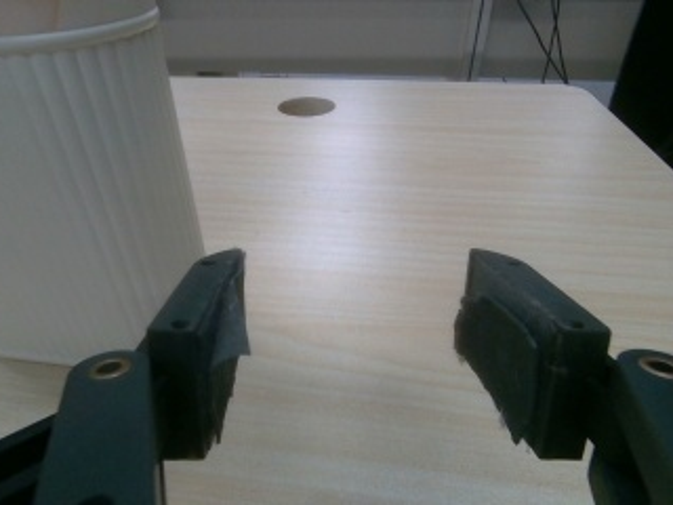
Q1. Distance of the spot at pixel [451, 365] from the lens (inches)? Tell me briefly.
A1. Around 6.9 inches.

Q2. Which of the spot at pixel [177, 53] and the spot at pixel [318, 417] is the camera farther from? Answer in a sentence.
A2. The spot at pixel [177, 53] is the farther one.

Q3. From this vantage point, how far off is the spot at pixel [129, 217] (inches)? Tell me briefly.
A3. Approximately 5.4 inches.

Q4. ok so the spot at pixel [497, 264] and the spot at pixel [516, 38], which one is further away from the camera in this shot
Answer in a sentence.
A4. I think the spot at pixel [516, 38].

Q5. the depth at the spot at pixel [240, 152] (inches)? Tell me briefly.
A5. Somewhere near 12.7 inches.

Q6. Any idea how far the spot at pixel [177, 53] is from the spot at pixel [129, 217] (inches)? Tell me briefly.
A6. Around 65.1 inches.

